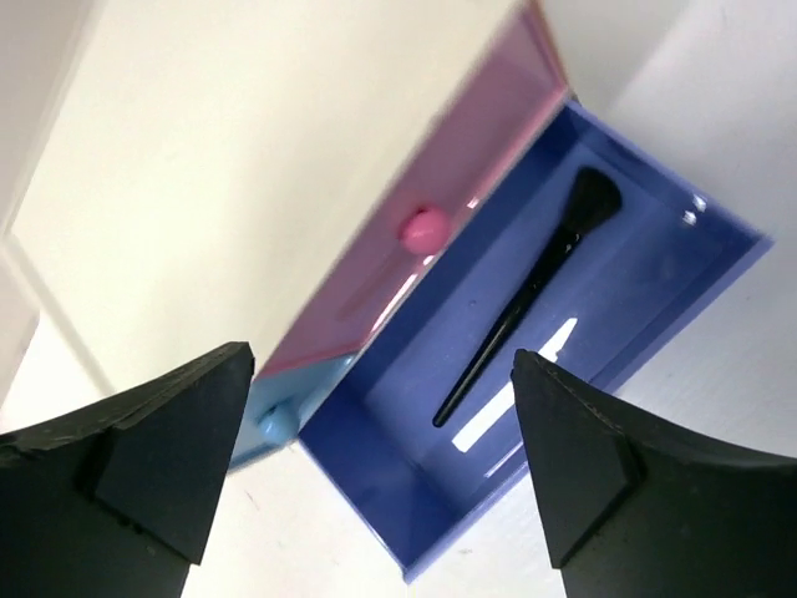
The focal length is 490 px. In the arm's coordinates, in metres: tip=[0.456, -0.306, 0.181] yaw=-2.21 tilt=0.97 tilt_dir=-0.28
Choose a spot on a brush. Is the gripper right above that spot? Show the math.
Brush: at (593, 199)
Going straight down, the gripper lands at: (506, 333)
Error right in the image ≈ 0.046 m
Error up in the image ≈ 0.072 m
Image right, in the arm's axes = (cos(yaw), sin(yaw)) = (cos(-2.21), sin(-2.21)) = (-0.597, -0.803)
Image up, in the arm's axes = (-sin(yaw), cos(yaw)) = (0.803, -0.597)
Move = error right * image right + error up * image up = 0.046 * (-0.597, -0.803) + 0.072 * (0.803, -0.597) = (0.030, -0.080) m
Goal = tip + move = (0.456, -0.306) + (0.030, -0.080) = (0.486, -0.386) m
Length of the move = sqrt(0.030^2 + (-0.080)^2) = 0.085 m
Lined up (within 0.02 m)? 0.085 >= 0.02, so no
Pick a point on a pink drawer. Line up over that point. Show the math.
Pink drawer: at (513, 92)
Going straight down, the gripper lands at: (506, 333)
Error right in the image ≈ 0.034 m
Error up in the image ≈ 0.085 m
Image right, in the arm's axes = (cos(yaw), sin(yaw)) = (cos(-2.21), sin(-2.21)) = (-0.597, -0.803)
Image up, in the arm's axes = (-sin(yaw), cos(yaw)) = (0.803, -0.597)
Move = error right * image right + error up * image up = 0.034 * (-0.597, -0.803) + 0.085 * (0.803, -0.597) = (0.048, -0.078) m
Goal = tip + move = (0.456, -0.306) + (0.048, -0.078) = (0.504, -0.384) m
Length of the move = sqrt(0.048^2 + (-0.078)^2) = 0.092 m
Already lined up (within 0.02 m)? 0.092 >= 0.02, so no
